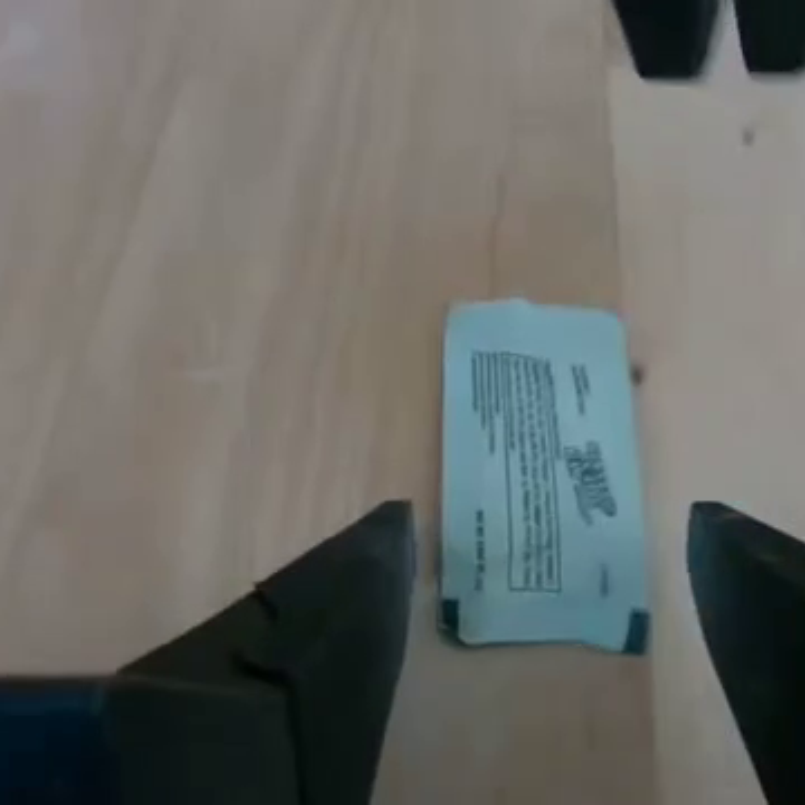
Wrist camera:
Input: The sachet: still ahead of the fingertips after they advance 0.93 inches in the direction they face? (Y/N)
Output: N
